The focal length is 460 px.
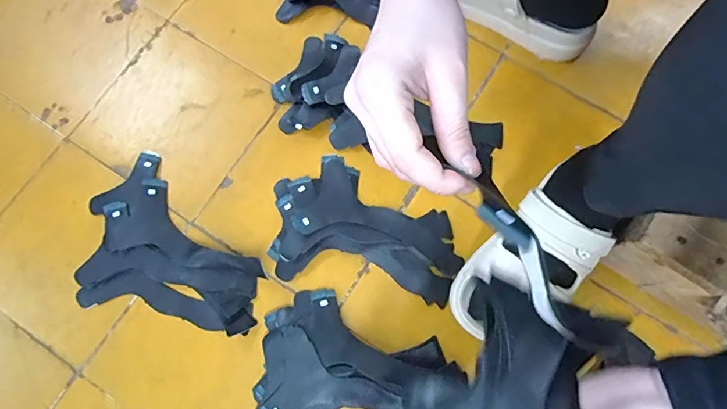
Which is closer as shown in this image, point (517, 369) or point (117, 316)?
point (517, 369)

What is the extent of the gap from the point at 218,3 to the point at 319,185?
0.952ft

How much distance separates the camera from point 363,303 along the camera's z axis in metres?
0.51

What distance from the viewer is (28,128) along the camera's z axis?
571 mm

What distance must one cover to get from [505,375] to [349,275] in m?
0.24

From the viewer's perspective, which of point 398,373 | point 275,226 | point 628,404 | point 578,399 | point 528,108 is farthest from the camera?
point 528,108

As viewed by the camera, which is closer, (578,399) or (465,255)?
(578,399)

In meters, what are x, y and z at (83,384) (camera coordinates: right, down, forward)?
(-0.302, 0.194, 0.490)

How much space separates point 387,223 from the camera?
52.8 centimetres

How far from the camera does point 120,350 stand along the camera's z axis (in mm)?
500

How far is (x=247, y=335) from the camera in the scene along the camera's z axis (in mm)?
500

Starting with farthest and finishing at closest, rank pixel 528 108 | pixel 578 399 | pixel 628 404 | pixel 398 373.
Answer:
pixel 528 108 → pixel 398 373 → pixel 578 399 → pixel 628 404

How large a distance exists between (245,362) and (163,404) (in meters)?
0.09

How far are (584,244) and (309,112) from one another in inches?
13.23

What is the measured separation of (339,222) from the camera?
1.712ft

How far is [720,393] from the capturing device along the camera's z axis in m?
0.26

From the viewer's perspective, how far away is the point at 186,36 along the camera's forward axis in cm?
59.4

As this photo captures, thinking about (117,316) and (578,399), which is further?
(117,316)

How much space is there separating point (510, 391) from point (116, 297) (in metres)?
0.43

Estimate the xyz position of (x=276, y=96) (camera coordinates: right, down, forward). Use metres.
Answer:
(-0.108, -0.135, 0.566)

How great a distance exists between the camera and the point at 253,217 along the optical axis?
1.752 ft

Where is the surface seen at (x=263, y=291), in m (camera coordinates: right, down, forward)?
(-0.113, 0.098, 0.514)

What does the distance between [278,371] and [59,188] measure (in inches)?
13.49
